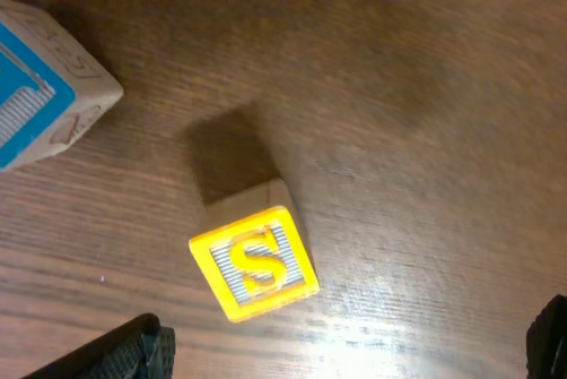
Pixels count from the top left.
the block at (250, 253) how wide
0.032 metres

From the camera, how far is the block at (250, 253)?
0.113 metres

